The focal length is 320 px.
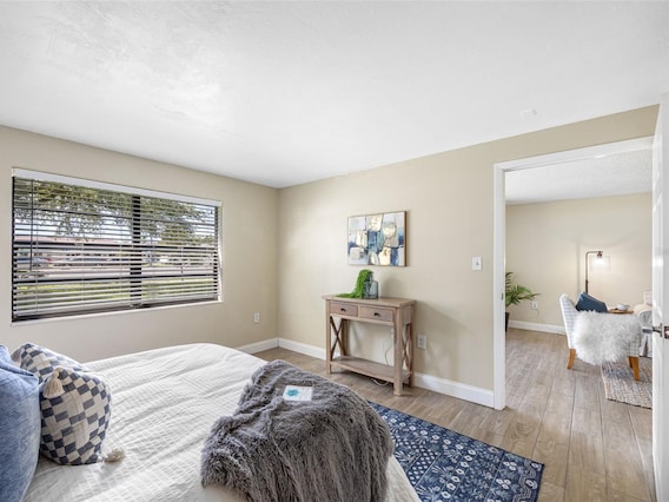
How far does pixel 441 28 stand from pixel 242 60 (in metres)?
0.99

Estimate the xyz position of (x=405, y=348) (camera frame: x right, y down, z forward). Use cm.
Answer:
(70, 96, 316)

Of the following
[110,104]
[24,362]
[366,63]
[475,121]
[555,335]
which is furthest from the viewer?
[555,335]

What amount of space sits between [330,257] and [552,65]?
2.71 m

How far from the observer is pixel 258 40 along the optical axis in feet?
4.91

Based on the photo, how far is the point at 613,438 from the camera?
7.57 ft

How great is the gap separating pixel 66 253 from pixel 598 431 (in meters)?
4.48

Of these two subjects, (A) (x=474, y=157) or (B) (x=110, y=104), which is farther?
(A) (x=474, y=157)

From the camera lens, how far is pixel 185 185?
3.46 metres

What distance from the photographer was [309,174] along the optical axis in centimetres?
381

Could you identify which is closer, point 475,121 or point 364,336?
point 475,121

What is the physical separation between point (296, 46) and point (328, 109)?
654 mm

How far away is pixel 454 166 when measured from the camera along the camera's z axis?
118 inches

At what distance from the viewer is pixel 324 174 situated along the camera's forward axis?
3824mm

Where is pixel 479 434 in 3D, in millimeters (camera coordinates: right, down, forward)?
(1042, 1320, 2325)

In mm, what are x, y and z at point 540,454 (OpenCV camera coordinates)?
(1324, 1314, 2106)

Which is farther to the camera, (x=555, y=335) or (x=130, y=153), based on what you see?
(x=555, y=335)

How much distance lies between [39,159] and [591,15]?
3.68m

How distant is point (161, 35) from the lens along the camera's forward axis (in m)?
1.44

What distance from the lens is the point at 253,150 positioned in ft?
9.63

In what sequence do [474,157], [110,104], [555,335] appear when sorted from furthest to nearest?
[555,335] > [474,157] > [110,104]

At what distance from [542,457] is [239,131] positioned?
3.12 metres

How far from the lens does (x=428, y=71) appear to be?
1.77m
